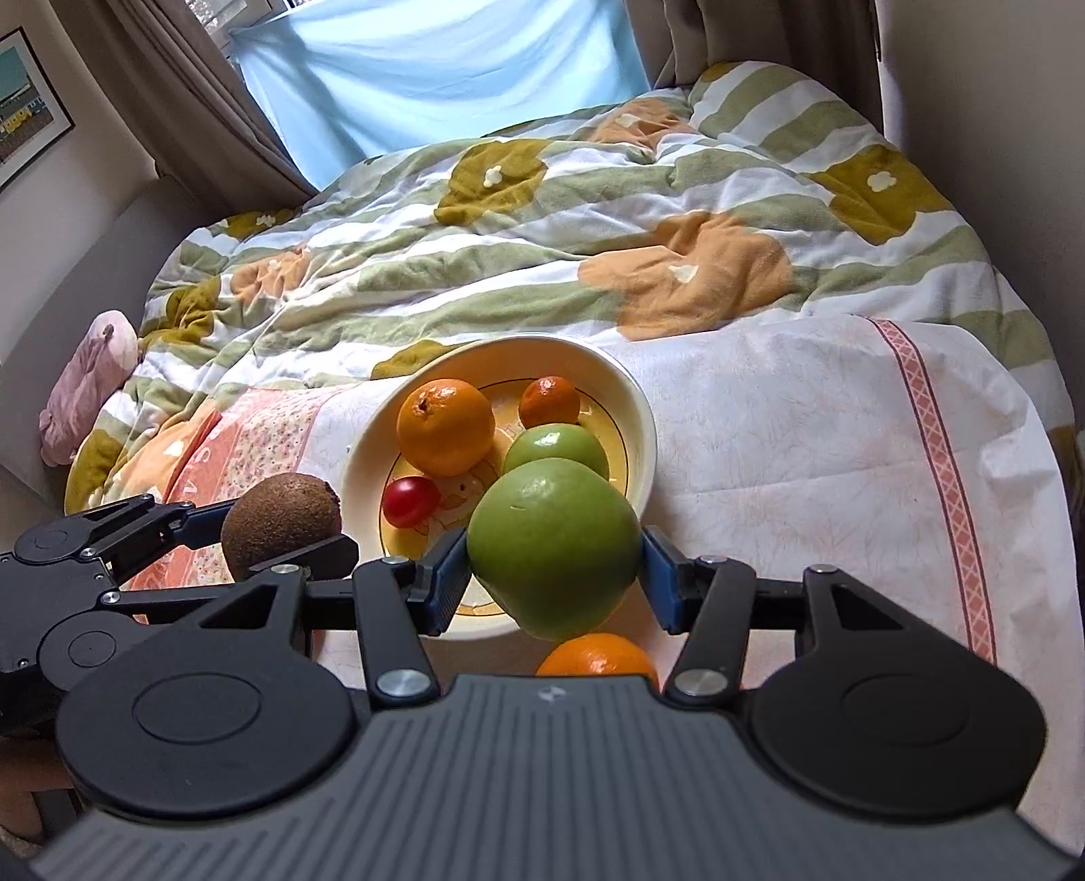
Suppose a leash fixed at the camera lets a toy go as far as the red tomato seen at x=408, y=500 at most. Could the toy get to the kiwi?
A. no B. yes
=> B.
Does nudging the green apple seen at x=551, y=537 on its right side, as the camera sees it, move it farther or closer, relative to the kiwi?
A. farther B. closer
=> B.
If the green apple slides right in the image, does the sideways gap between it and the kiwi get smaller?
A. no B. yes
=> A.
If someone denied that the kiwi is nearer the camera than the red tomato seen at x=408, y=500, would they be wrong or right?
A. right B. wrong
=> B.
